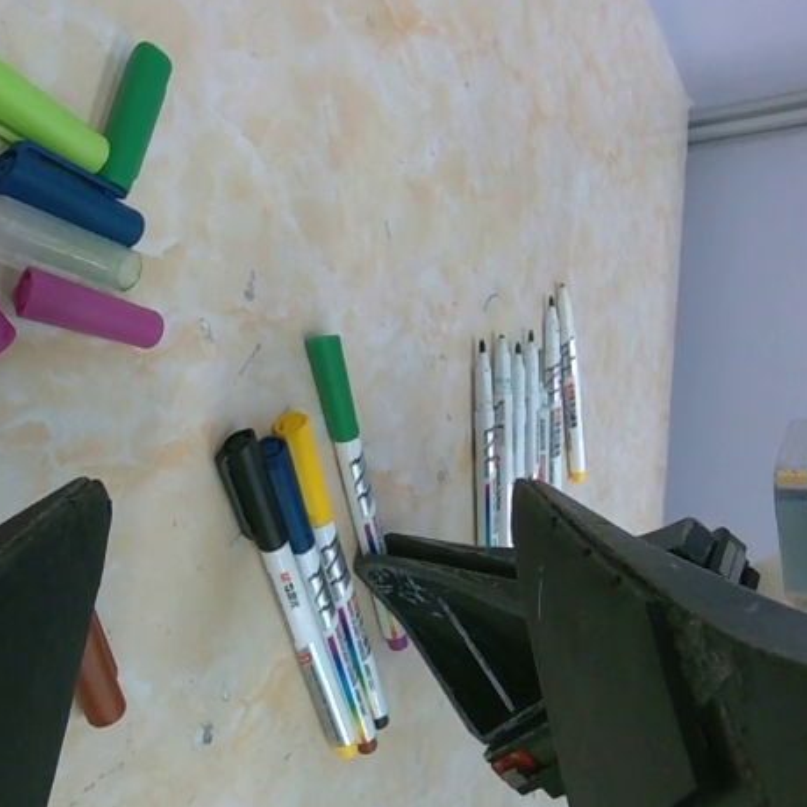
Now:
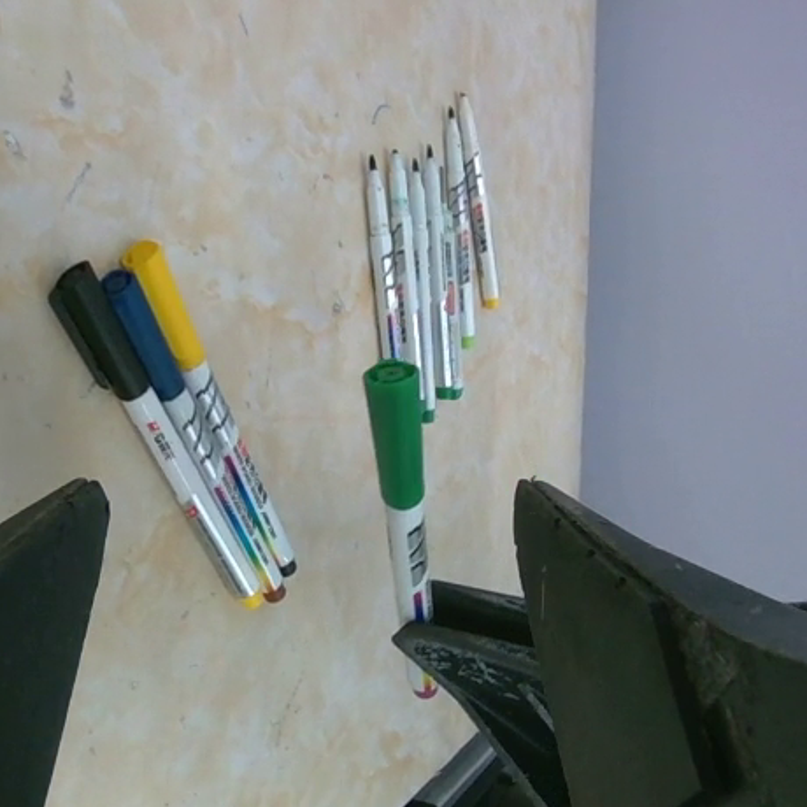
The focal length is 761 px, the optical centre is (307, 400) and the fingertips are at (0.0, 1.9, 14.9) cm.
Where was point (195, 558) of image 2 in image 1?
[301, 702]
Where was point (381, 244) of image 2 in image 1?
[485, 419]
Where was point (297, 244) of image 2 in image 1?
[413, 417]
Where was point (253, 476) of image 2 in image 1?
[360, 629]
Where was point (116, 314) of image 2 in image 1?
[268, 475]
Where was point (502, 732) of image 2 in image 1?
out of view
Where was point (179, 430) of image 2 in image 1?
[305, 581]
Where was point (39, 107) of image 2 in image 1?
[228, 300]
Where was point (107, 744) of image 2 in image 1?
out of view
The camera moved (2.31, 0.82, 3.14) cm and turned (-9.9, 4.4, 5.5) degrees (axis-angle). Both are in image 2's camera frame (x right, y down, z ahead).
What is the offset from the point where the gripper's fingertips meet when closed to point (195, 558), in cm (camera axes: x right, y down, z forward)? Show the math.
Same point in image 1: (301, 702)
Lens distortion: small
With the camera's turn undone = (301, 702) rotated by (9.9, -4.4, -5.5) degrees = (266, 561)
Parallax in x = 266 - 195 = 71 px
Pixels from centre = 266 - 307 = -41 px
Depth = (focal length * move right - pixels from centre * move ahead) / parallax = (761 * 2.31 - (-41) * 3.14) / 71 = (1757.91 - (-128.74)) / 71 = 1886.65 / 71 = 26.6 cm
Right of the camera = (x - centre x) * depth / focal length = (195 - 307) * 26.6 / 761 = -3.9 cm
Down from the camera = (y - centre y) * depth / focal length = (558 - 400) * 26.6 / 761 = 5.5 cm
From the fingertips = (right, down, depth) - fingertips = (-3.9, 5.5, 26.6) - (0.0, 1.9, 14.9) = (-3.9, 3.6, 11.7) cm
Between the fingers? no
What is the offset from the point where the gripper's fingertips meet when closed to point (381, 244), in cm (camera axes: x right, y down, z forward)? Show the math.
Same point in image 1: (485, 419)
Lens distortion: small
With the camera's turn undone = (485, 419) rotated by (9.9, -4.4, -5.5) degrees = (421, 273)
Parallax in x = 421 - 381 = 40 px
Pixels from centre = 421 - 307 = 114 px
Depth = (focal length * move right - pixels from centre * move ahead) / parallax = (761 * 2.31 - 114 * 3.14) / 40 = (1757.91 - 357.96) / 40 = 1399.95 / 40 = 35.0 cm
Right of the camera = (x - centre x) * depth / focal length = (381 - 307) * 35.0 / 761 = 3.4 cm
Down from the camera = (y - centre y) * depth / focal length = (244 - 400) * 35.0 / 761 = -7.2 cm
From the fingertips = (right, down, depth) - fingertips = (3.4, -7.2, 35.0) - (0.0, 1.9, 14.9) = (3.4, -9.1, 20.1) cm
Between the fingers? no
